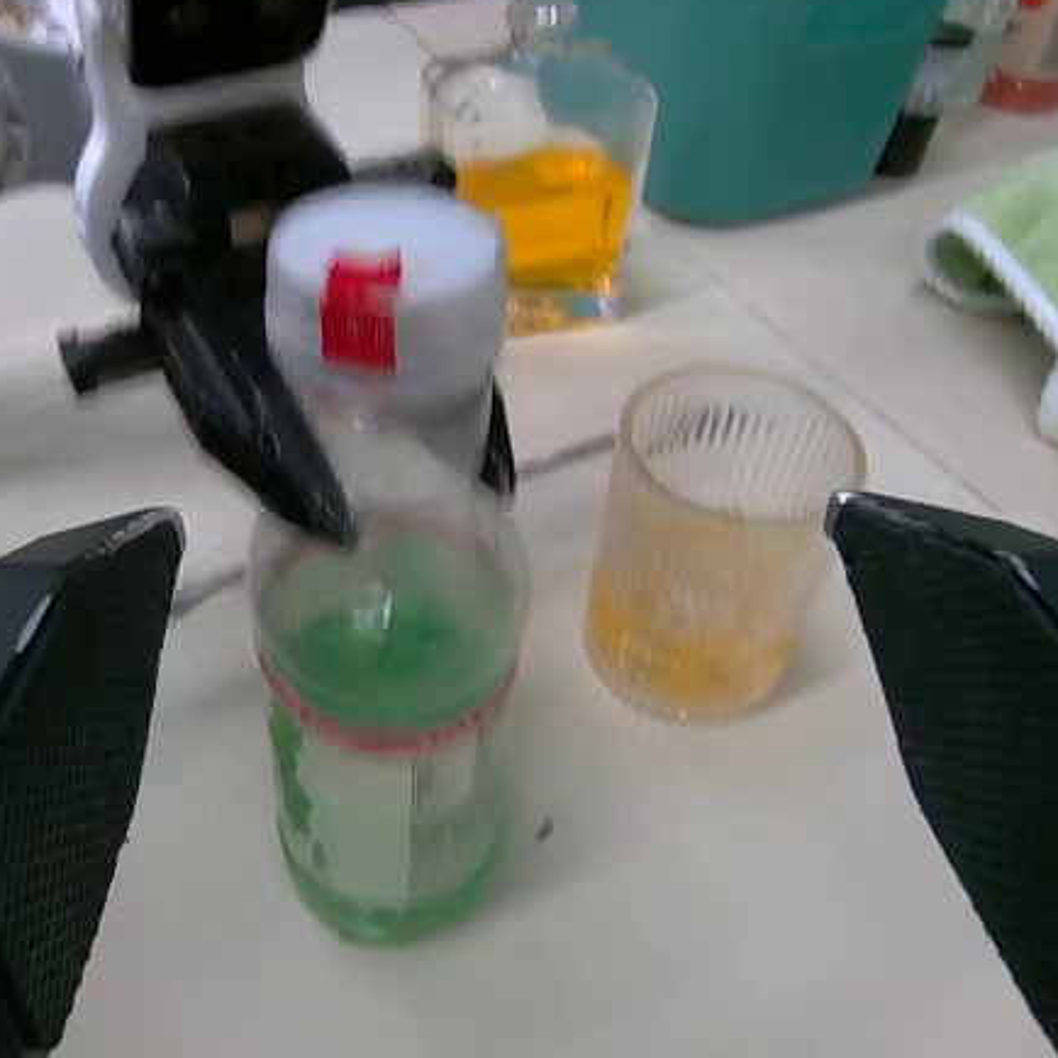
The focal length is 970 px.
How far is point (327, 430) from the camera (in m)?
0.159
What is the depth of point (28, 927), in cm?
6.6
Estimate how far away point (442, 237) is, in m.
0.144
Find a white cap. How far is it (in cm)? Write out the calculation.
Pixel: (430, 252)
Edge pixels: (266, 292), (505, 292)
Span in the image = 505 - 266 = 239 px
Real span ≈ 3.6 cm
Distance from the camera = focal length × real span / span in the image = 970 × 3.6 / 239 = 14.6 cm
